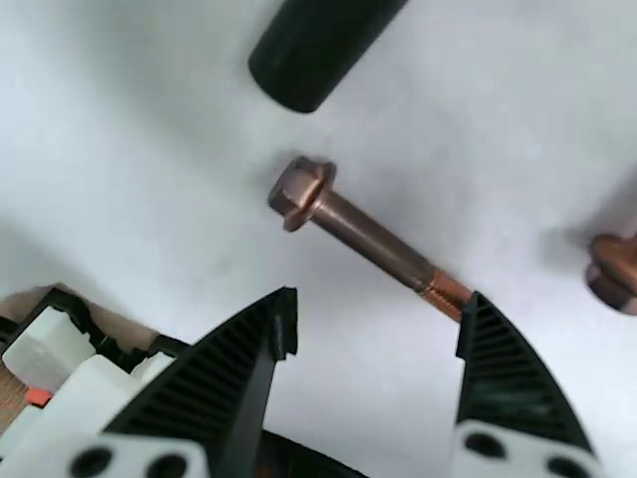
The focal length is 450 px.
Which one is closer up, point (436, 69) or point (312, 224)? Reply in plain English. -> Point (436, 69) is the nearer one.
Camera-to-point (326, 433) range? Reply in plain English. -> It's roughly 21 centimeters from the lens.
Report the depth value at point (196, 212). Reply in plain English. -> Approximately 15 centimeters.
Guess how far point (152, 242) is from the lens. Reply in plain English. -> That's 16 centimeters.
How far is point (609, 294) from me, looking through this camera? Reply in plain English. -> 10 centimeters.
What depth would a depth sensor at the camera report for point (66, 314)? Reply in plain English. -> Approximately 19 centimeters.
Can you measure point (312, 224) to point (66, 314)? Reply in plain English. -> Straight line: 13 centimeters.
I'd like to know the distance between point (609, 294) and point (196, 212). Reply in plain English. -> Approximately 12 centimeters.
